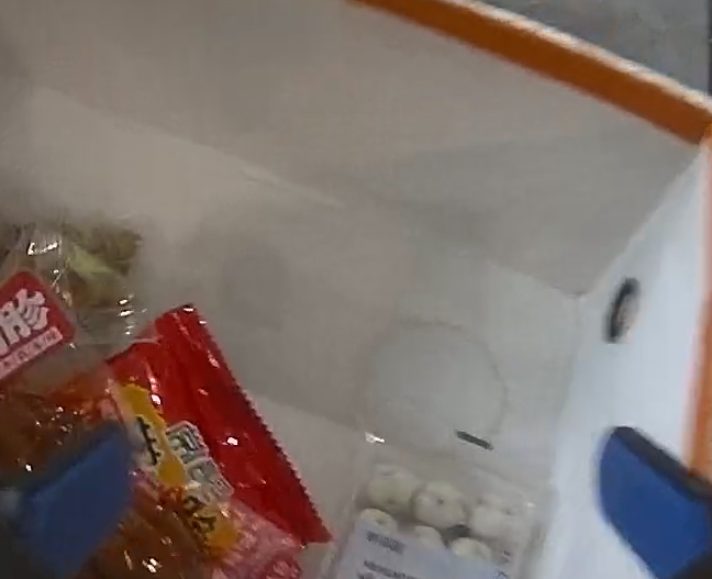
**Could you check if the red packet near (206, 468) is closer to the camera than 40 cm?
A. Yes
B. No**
A

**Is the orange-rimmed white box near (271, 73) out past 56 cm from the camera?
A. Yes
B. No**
B

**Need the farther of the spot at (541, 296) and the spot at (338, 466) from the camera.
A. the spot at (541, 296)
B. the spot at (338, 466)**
A

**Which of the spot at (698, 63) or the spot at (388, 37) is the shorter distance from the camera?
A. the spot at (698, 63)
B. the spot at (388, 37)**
B

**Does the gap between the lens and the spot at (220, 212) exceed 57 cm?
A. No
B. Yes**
A

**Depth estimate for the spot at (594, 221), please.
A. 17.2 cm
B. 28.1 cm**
B

